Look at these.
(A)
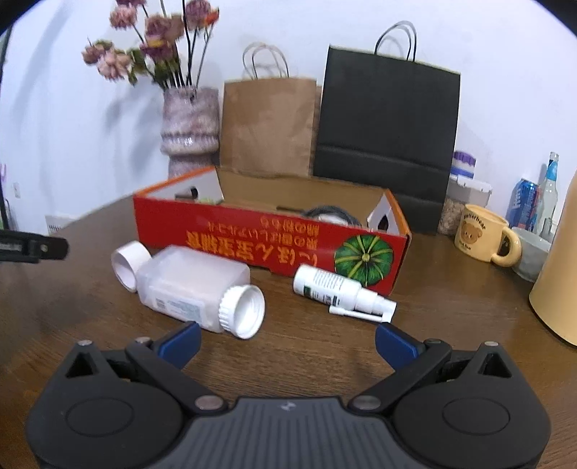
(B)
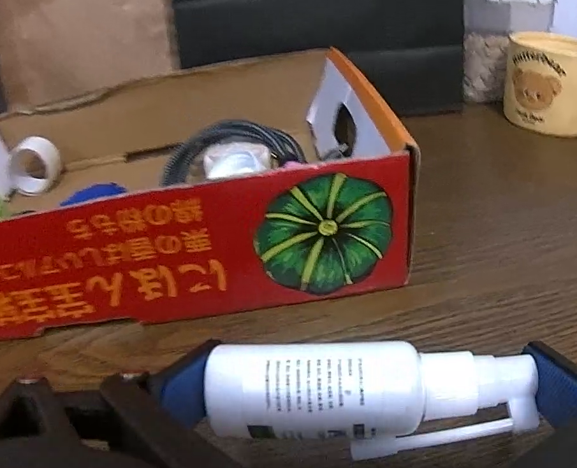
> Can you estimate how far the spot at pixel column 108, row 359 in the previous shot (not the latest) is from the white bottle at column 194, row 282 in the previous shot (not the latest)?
134 mm
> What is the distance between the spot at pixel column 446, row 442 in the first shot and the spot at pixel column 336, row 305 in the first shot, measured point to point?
203 mm
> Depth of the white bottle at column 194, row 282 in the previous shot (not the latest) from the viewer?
204 mm
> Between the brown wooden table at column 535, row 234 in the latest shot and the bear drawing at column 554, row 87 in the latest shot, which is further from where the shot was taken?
The bear drawing
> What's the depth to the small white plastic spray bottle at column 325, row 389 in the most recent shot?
109 mm
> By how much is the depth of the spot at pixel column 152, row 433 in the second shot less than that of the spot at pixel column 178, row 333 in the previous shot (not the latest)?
32 mm
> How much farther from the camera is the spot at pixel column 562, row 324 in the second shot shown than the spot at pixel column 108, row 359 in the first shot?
113 mm
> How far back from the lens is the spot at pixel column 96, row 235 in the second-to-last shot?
351 mm
